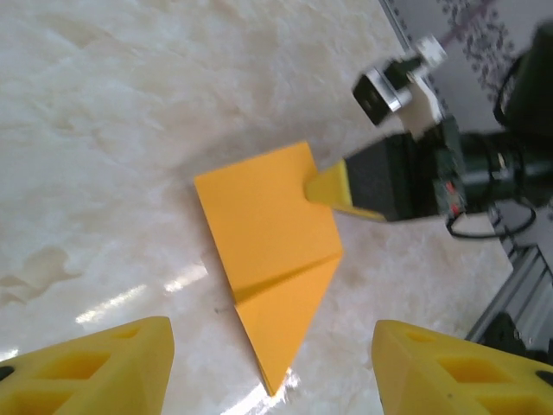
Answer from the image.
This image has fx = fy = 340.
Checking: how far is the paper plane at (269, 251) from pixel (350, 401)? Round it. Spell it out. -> Eighteen centimetres.
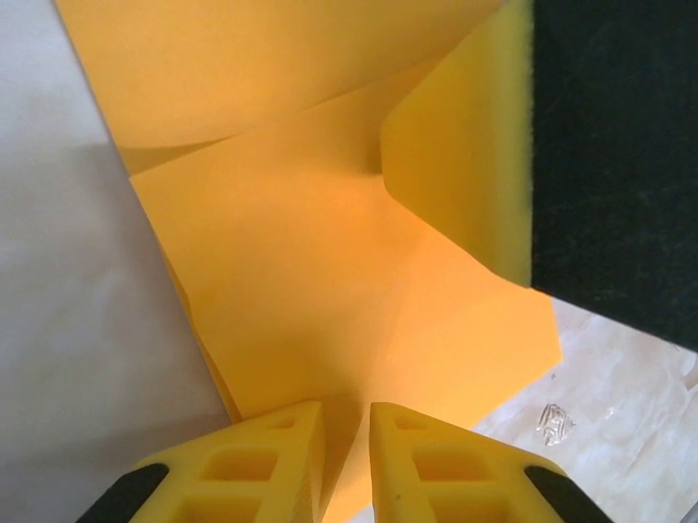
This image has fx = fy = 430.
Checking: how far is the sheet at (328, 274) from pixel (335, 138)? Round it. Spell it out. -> Three centimetres.
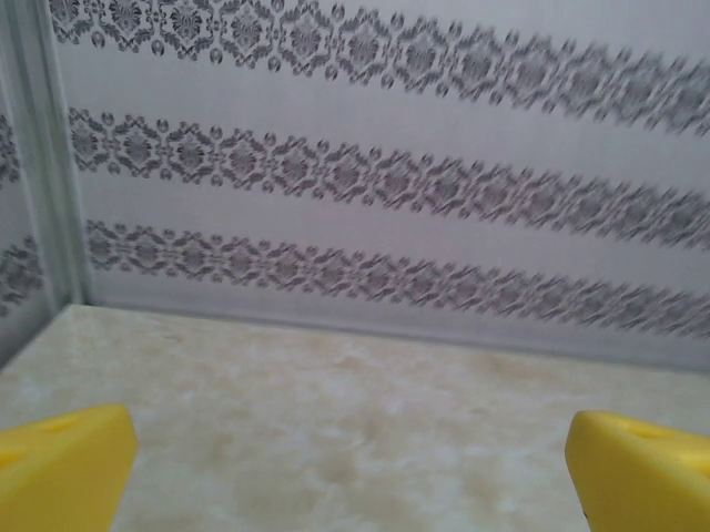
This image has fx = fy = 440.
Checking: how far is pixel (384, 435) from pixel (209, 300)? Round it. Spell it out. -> Twenty-nine centimetres.
